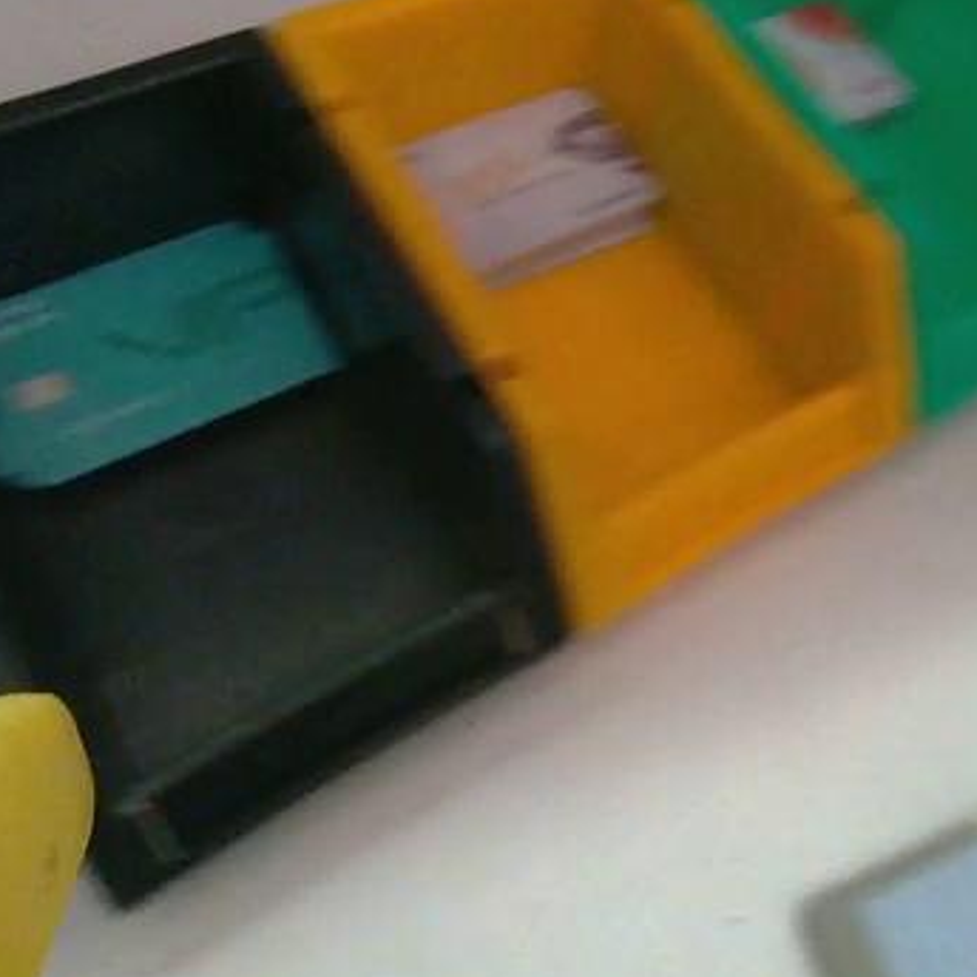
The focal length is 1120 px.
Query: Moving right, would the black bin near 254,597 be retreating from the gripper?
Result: No.
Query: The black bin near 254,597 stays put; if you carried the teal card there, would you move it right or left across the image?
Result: Right.
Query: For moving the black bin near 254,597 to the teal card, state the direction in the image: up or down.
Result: Up.
